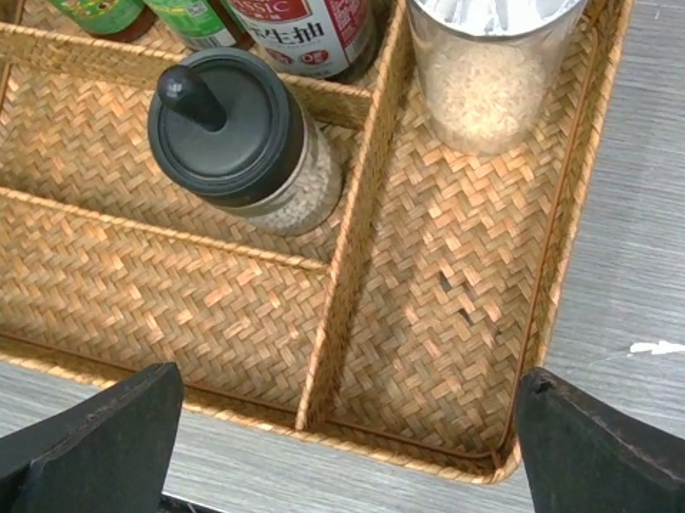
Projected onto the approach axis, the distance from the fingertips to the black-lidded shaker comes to 0.129 m.
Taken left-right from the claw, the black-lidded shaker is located 0.042 m to the left.
